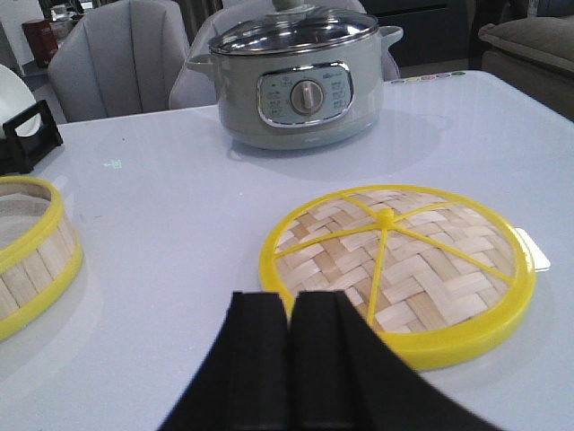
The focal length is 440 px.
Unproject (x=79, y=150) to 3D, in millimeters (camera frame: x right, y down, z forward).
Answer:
(-339, -91, 737)

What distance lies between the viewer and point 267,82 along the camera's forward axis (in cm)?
54.4

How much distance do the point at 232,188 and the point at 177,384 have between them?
28.4cm

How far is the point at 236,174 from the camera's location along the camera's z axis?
583 millimetres

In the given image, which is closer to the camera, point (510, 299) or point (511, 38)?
point (510, 299)

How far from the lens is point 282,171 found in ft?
1.889

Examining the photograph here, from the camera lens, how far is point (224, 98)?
60.3 centimetres

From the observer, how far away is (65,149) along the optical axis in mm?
750

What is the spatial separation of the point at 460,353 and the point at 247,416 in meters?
0.250

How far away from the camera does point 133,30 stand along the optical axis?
1.460m

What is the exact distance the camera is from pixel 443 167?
0.528 metres

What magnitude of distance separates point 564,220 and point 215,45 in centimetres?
47.2

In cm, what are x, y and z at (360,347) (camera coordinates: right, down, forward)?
(1.5, 2.8, 8.6)

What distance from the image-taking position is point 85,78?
1467mm

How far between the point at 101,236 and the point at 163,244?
0.268 ft

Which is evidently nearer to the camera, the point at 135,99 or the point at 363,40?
the point at 363,40

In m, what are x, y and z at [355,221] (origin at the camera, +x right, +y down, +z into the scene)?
(0.062, 0.014, 0.384)

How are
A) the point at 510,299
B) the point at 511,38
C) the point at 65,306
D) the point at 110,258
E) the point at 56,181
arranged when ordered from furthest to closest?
the point at 511,38 → the point at 56,181 → the point at 110,258 → the point at 65,306 → the point at 510,299

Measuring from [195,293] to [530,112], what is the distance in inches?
21.29

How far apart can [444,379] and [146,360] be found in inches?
8.21

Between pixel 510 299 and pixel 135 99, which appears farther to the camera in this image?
pixel 135 99

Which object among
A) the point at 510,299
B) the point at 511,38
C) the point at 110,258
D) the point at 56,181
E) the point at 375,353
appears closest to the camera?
the point at 375,353

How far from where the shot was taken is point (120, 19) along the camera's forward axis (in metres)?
1.452
